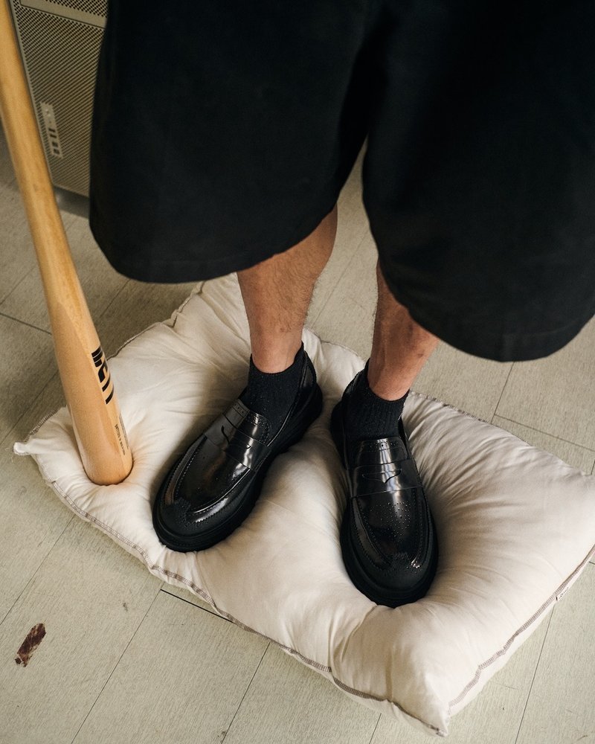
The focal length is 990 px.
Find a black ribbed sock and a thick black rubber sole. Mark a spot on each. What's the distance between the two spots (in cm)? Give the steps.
Black ribbed sock: at (273, 390), depth ~ 112.4 cm
Thick black rubber sole: at (357, 563), depth ~ 108.5 cm
Difference across the image ~ 21.1 cm
Depth difference = 112.4 - 108.5 = 3.9 cm
Distance = sqrt(difference across the image**2 + depth difference**2) = sqrt(21.1**2 + 3.9**2) = 21.5 cm
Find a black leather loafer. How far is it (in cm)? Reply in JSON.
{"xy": [384, 518], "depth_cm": 107.6}
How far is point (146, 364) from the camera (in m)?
1.210
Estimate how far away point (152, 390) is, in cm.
118.9
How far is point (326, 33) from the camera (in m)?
0.748
